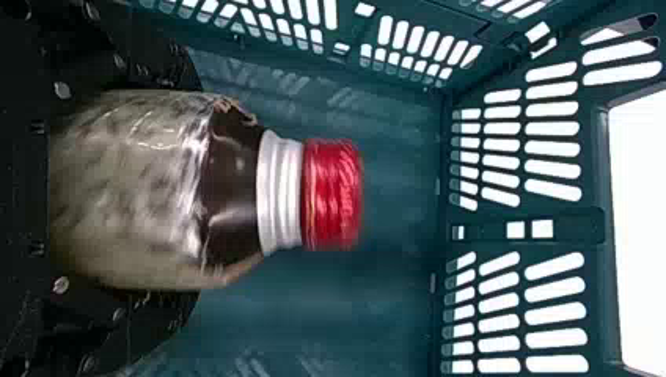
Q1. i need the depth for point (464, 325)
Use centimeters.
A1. 28.4 cm

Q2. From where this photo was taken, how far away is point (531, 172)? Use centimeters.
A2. 24.4 cm

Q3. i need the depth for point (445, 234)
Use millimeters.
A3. 322 mm

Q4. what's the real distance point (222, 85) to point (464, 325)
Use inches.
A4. 11.5 in

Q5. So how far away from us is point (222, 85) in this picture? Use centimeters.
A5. 29.6 cm

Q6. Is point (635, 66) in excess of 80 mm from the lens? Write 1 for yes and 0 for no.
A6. 1

